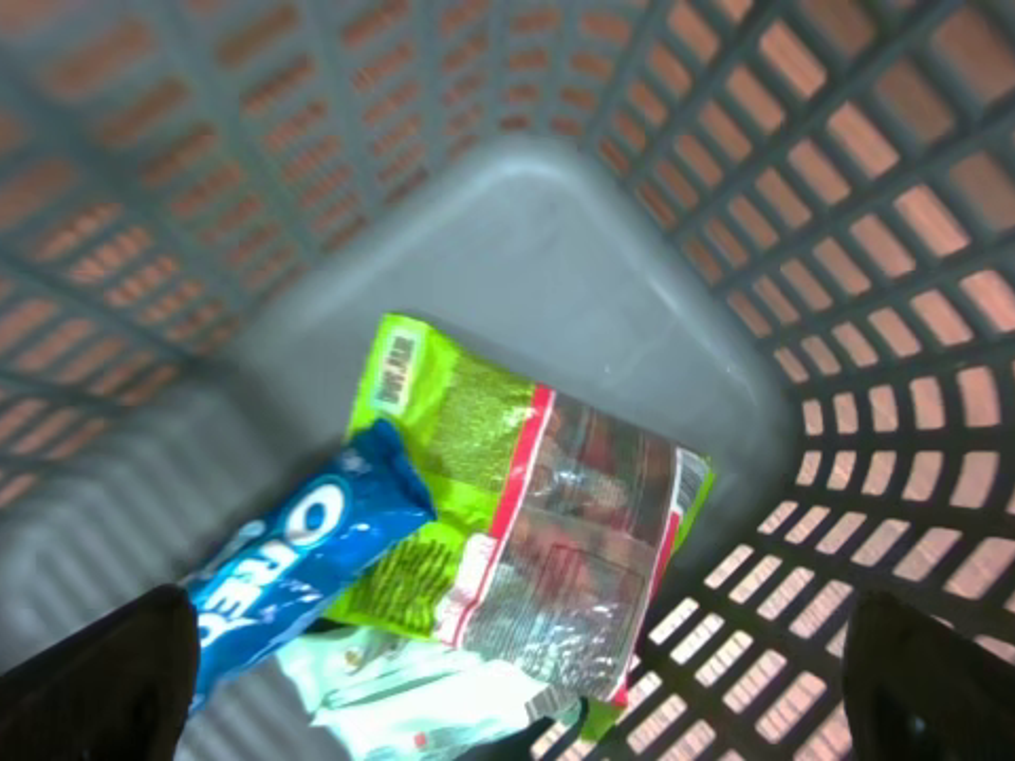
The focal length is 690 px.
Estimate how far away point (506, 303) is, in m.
0.347
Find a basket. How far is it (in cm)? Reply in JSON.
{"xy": [794, 220], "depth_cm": 26.8}
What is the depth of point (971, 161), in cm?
19.8
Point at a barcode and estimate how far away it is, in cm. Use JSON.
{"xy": [690, 476], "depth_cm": 32.3}
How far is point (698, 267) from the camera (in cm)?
33.8
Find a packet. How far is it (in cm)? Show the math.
Location: (517, 582)
Edges: (464, 646), (550, 389)
Span in the image = √((550 − 464)² + (646 − 389)²) = 271 px
Physical span ≈ 12.0 cm
Depth = focal length × physical span / span in the image = 690 × 12.0 / 271 = 30.6 cm
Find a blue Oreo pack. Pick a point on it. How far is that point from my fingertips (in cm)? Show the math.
Where the fingertips would meet: at (505, 626), depth ≈ 9.5 cm
Blue Oreo pack: at (301, 552), depth ≈ 27.5 cm
Ahead = object depth − fingertip depth = 27.5 − 9.5 = 18.0 cm
Right of the fingertips ≈ -8.4 cm
Down from the fingertips ≈ 3.4 cm
Distance = √(ahead² + right² + down²) = √(18.0² + (-8.4)² + 3.4²) = 20.2 cm
